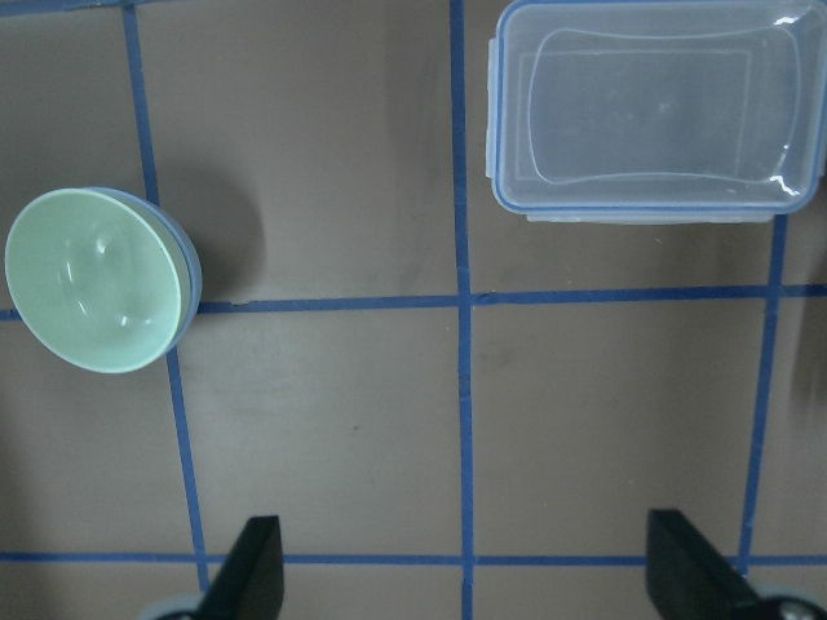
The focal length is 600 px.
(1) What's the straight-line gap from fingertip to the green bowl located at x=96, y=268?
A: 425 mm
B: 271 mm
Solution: A
